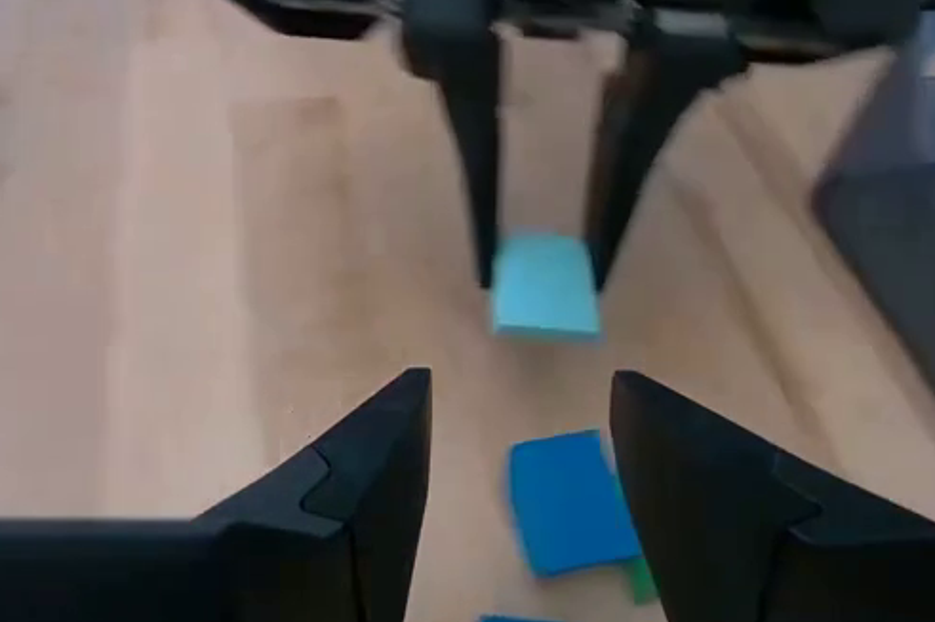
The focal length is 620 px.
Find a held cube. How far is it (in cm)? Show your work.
Position in the image: (543, 288)
Endpoints: (492, 285), (593, 285)
Size in pixels = 593 − 492 = 101 px
Actual size ≈ 3.0 cm
Distance from the camera = focal length × actual size / size in pixels = 620 × 3.0 / 101 = 18.4 cm
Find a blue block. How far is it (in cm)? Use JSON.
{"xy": [564, 503], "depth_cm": 17.9}
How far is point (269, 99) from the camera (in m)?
0.290
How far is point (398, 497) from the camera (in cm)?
7.8
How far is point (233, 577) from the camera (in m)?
0.037
